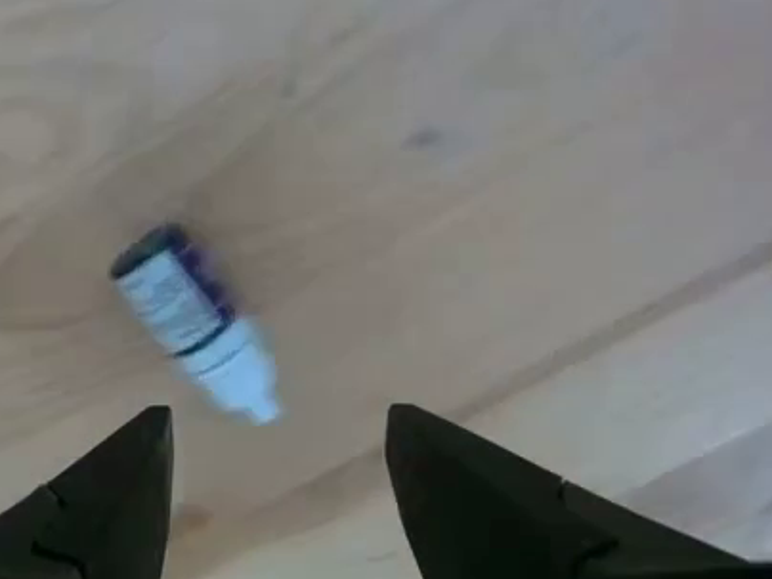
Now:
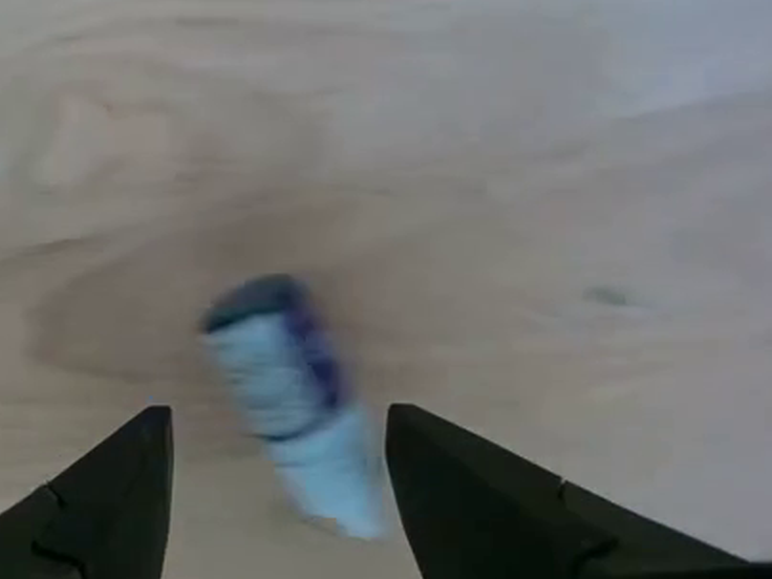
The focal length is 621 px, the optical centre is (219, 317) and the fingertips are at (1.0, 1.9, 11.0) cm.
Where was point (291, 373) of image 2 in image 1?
[188, 297]
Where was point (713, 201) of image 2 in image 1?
[482, 36]
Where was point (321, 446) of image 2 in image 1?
[220, 349]
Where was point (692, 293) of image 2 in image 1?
[490, 117]
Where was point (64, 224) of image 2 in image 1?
out of view
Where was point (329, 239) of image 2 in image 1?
[188, 165]
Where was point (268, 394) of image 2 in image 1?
[173, 317]
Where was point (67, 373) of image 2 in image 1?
[21, 335]
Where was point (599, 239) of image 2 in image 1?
[401, 96]
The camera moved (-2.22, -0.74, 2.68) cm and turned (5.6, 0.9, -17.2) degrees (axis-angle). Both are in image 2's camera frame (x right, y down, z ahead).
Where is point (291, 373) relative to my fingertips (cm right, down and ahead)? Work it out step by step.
In image 1: (188, 297)
Lens distortion: small
Without the rotation = (188, 297) rotated by (-5.6, -0.9, 17.2) degrees = (177, 347)
Shift in x = 177 - 291 = -114 px
Pixels from centre = 177 - 219 = -42 px
Depth = (focal length · move right - pixels from centre · move ahead) / shift = (621 · (-2.22) - (-42) · 2.68) / (-114) = (-1378.62 - (-112.56)) / (-114) = -1266.06 / (-114) = 11.1 cm
Right of the camera = (x - centre x) · depth / focal length = (291 - 219) · 11.1 / 621 = 1.3 cm
Down from the camera = (y - centre y) · depth / focal length = (373 - 317) · 11.1 / 621 = 1.0 cm
Offset = (right, down, depth) - fingertips = (1.3, 1.0, 11.1) - (1.0, 1.9, 11.0) = (0.3, -0.9, 0.1) cm
Between the fingers? yes
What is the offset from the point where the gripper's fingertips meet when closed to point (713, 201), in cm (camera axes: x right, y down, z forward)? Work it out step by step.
In image 1: (482, 36)
Lens distortion: small
Without the rotation = (482, 36) rotated by (-5.6, -0.9, 17.2) degrees = (522, 191)
Shift in x = 522 - 713 = -191 px
Pixels from centre = 522 - 219 = 303 px
Depth = (focal length · move right - pixels from centre · move ahead) / shift = (621 · (-2.22) - 303 · 2.68) / (-191) = (-1378.62 - 812.04) / (-191) = -2190.66 / (-191) = 11.5 cm
Right of the camera ≈ 9.3 cm
Down from the camera ≈ -2.2 cm
Offset = (right, down, depth) - fingertips = (9.3, -2.2, 11.5) - (1.0, 1.9, 11.0) = (8.3, -4.1, 0.5) cm
Between the fingers? no
